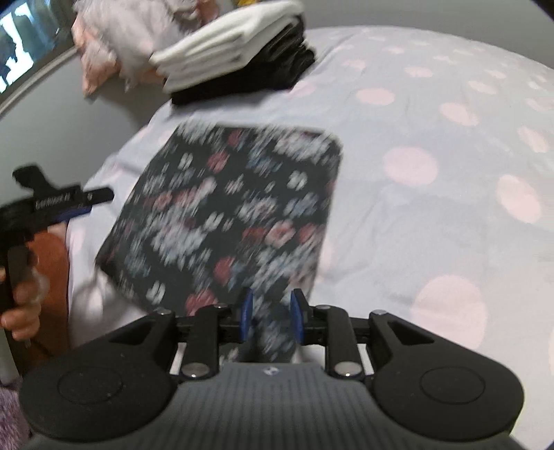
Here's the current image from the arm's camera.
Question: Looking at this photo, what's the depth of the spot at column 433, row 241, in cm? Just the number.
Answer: 20.6

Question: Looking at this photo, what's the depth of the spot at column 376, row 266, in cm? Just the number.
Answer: 20.8

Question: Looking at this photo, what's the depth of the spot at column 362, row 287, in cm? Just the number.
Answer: 20.1

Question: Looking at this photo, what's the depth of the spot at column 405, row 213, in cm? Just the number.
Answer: 23.2

